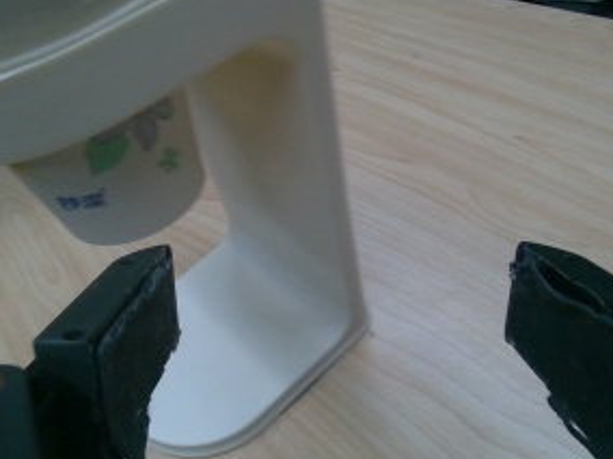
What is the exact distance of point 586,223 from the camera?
0.269m

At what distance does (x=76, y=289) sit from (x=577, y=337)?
0.961ft

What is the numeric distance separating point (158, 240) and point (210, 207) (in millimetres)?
42

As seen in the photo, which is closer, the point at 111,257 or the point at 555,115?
the point at 111,257

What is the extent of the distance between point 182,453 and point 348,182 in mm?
196

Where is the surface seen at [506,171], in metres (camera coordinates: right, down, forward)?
(0.129, -0.038, 0.306)

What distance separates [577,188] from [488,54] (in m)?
0.168

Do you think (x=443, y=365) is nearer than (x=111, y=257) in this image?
Yes

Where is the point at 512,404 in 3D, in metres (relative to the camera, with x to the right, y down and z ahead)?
(0.092, 0.078, 0.208)

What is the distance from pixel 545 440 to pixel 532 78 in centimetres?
28.0

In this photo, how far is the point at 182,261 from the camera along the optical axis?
0.979 ft

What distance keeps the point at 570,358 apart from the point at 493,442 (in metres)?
0.143

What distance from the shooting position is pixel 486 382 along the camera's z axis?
217mm

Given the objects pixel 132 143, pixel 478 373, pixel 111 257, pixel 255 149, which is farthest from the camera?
pixel 111 257

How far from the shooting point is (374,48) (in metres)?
0.437

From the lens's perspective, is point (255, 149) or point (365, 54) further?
point (365, 54)

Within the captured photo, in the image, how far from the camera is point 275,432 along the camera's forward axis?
0.708 feet

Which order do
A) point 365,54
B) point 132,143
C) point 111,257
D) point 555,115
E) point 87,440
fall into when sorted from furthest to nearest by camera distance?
point 365,54 → point 555,115 → point 111,257 → point 132,143 → point 87,440

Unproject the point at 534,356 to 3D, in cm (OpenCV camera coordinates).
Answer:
(4.3, 2.4, 8.9)

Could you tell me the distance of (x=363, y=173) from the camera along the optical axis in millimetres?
327

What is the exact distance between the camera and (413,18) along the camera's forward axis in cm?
46.4

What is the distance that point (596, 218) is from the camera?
0.886 ft

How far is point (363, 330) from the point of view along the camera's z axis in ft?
0.792
